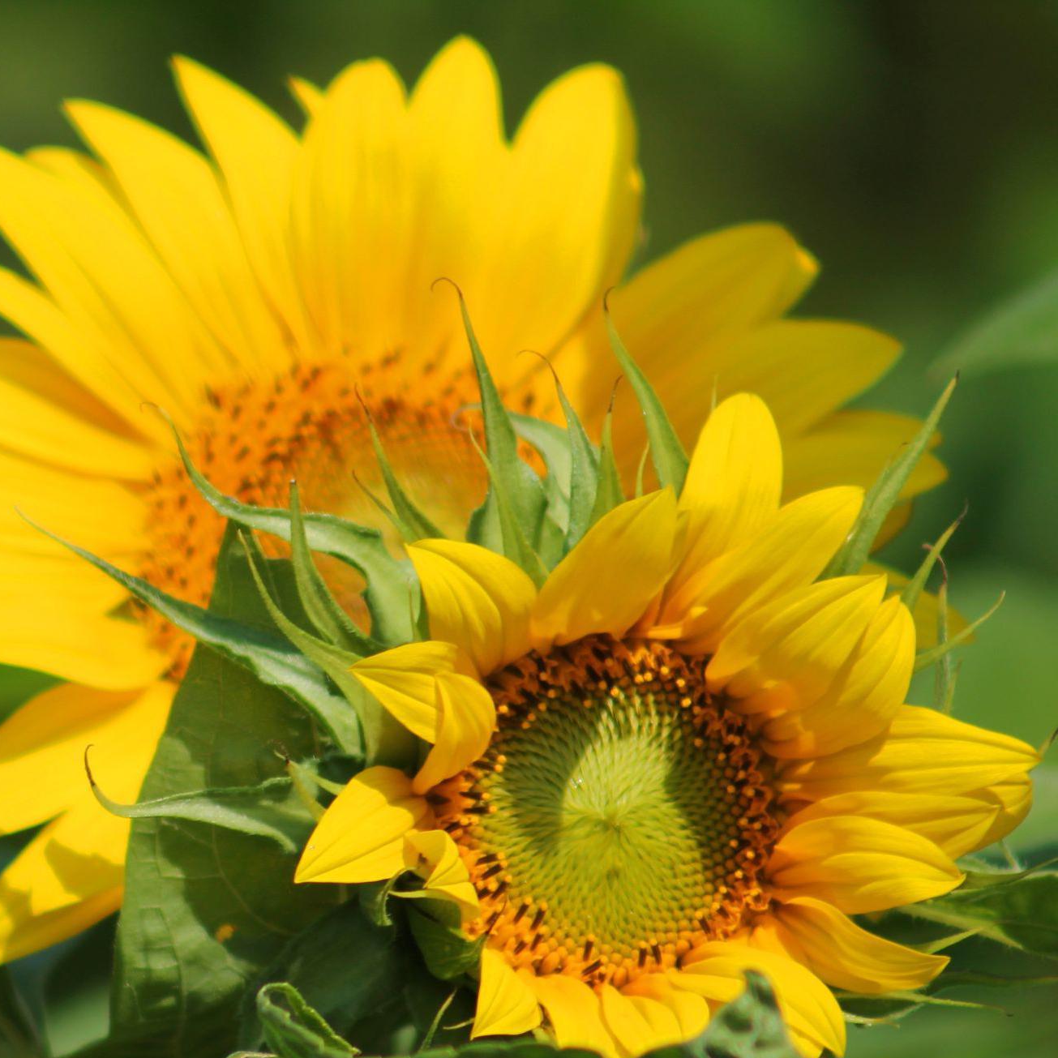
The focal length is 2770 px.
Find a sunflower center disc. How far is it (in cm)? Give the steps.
Location: (610, 812)
Edges: (597, 979), (626, 643)
Span in the image = √((626 - 597)² + (979 - 643)²) = 337 px
Actual span ≈ 5.2 cm
Distance from the camera = focal length × actual span / span in the image = 2770 × 5.2 / 337 = 42.7 cm
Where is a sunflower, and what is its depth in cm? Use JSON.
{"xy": [260, 396], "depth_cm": 51.8}
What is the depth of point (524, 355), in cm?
52.2
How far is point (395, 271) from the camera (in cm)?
52.0
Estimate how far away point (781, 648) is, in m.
0.424
